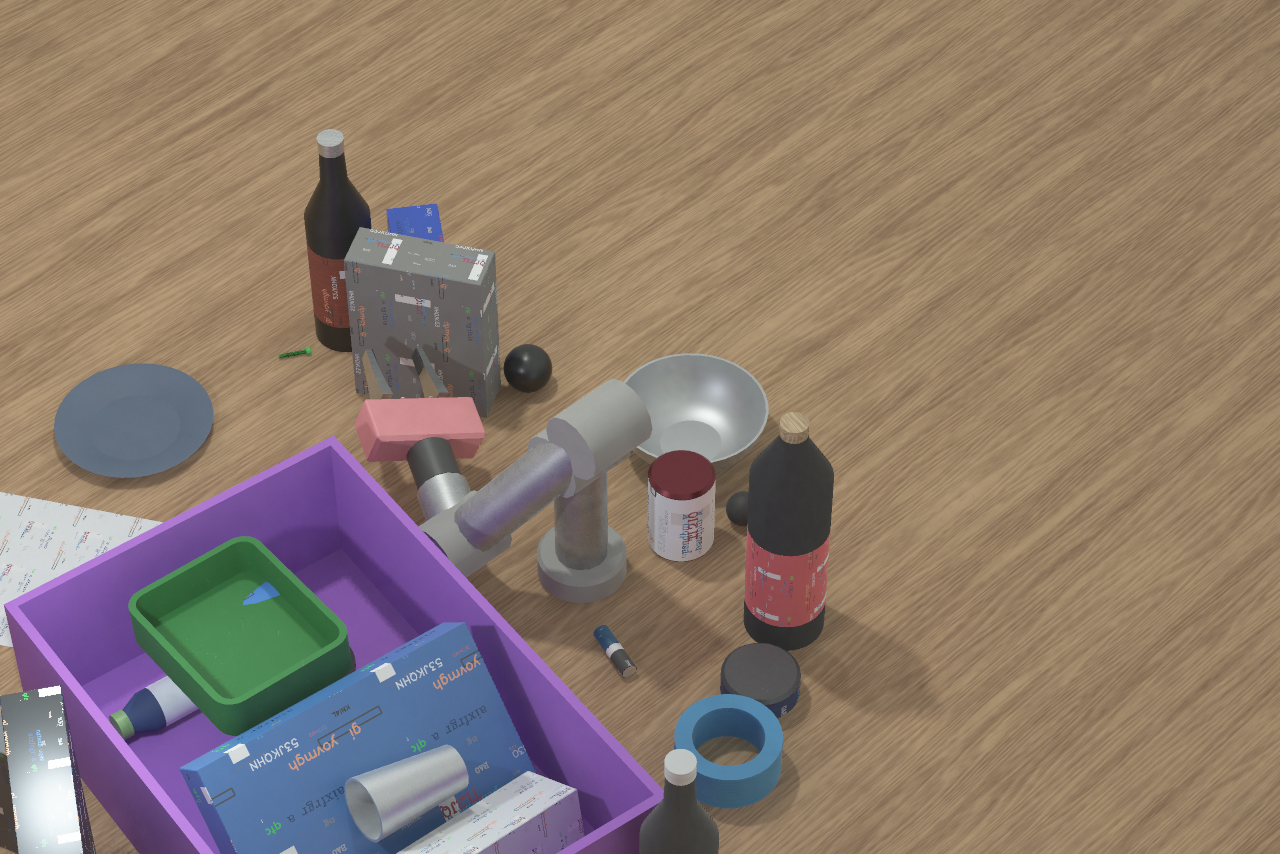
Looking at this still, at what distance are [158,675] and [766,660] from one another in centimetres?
65.1

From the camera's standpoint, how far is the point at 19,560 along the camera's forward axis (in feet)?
11.324

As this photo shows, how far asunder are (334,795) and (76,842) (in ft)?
1.095

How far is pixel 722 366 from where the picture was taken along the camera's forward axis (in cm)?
358.7

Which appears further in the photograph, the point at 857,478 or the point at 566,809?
the point at 857,478

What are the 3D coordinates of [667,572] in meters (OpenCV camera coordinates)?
(0.030, 0.161, 3.441)

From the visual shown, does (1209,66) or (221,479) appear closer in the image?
(221,479)

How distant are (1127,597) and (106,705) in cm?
111.2

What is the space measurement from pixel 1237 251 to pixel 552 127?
87.0 centimetres

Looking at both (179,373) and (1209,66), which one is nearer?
(179,373)

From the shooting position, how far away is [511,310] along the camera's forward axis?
12.228 ft

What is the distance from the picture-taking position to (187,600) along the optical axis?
3249 millimetres

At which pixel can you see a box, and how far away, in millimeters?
(424, 314), 3506 millimeters

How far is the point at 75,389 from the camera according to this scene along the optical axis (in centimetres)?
361.1

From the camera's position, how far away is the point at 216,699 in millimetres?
3090

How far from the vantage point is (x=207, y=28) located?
4.092 metres

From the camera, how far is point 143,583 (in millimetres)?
3286

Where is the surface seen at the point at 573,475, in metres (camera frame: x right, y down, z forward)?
(-0.069, 0.051, 3.252)
